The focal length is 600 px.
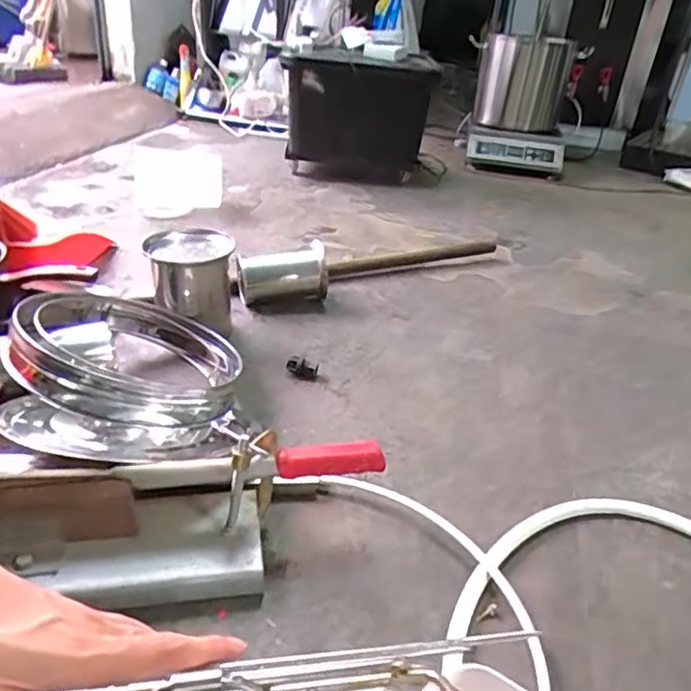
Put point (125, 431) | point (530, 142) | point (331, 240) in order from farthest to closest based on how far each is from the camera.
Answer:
point (530, 142)
point (331, 240)
point (125, 431)

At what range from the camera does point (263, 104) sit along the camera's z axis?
7.657 ft

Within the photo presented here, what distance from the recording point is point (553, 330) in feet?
3.923

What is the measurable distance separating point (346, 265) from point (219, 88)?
1.545 metres

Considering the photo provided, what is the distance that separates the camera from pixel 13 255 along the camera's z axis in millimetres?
1134

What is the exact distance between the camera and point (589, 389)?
1015 millimetres

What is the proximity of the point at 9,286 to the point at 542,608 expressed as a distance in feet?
3.107

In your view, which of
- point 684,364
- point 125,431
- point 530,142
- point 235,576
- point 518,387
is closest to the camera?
point 235,576

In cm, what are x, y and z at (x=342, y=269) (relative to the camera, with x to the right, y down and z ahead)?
(-0.6, -17.5, 137.9)

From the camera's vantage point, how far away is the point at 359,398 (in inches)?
37.29

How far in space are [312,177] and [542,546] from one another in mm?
1483

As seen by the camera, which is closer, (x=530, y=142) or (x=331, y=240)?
(x=331, y=240)

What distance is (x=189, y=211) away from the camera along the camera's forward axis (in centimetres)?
165.4

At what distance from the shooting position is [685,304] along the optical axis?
1355mm

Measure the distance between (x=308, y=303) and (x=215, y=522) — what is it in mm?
617

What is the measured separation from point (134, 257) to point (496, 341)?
2.831 feet

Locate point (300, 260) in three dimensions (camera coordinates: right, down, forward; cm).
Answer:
(-8.9, -16.7, 117.9)

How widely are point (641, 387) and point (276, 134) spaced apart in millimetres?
1699

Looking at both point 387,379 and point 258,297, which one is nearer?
point 387,379

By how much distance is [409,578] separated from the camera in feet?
2.223

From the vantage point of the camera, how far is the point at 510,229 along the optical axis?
1735 millimetres

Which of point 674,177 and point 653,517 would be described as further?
point 674,177

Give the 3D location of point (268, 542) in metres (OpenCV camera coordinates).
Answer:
(-0.089, 0.228, 0.695)
